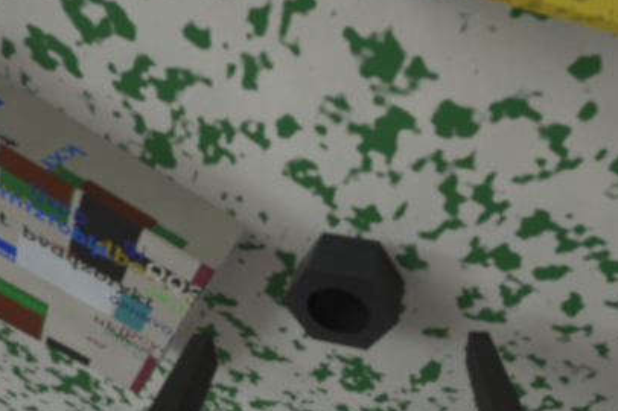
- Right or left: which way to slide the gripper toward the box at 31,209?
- left
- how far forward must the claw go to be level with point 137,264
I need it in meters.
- 0.008 m
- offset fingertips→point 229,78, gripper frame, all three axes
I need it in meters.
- 0.030 m to the left, 0.080 m up, 0.016 m forward
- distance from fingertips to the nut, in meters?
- 0.014 m
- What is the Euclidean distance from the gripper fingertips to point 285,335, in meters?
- 0.046 m
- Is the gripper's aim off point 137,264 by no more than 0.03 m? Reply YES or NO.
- NO
